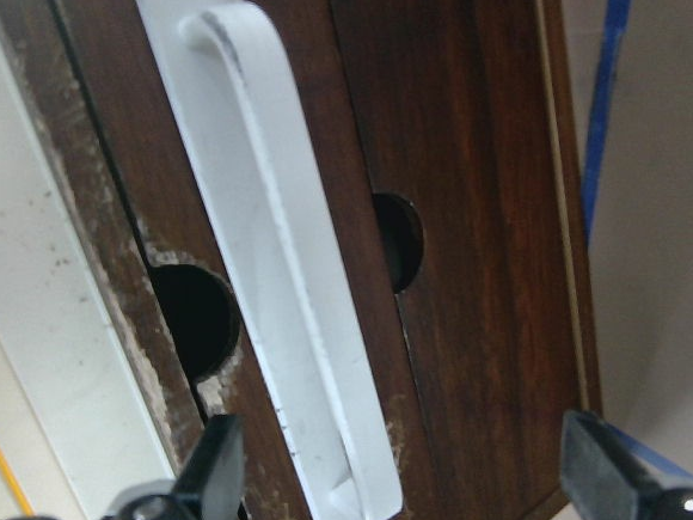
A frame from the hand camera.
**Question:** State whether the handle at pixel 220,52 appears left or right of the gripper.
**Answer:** left

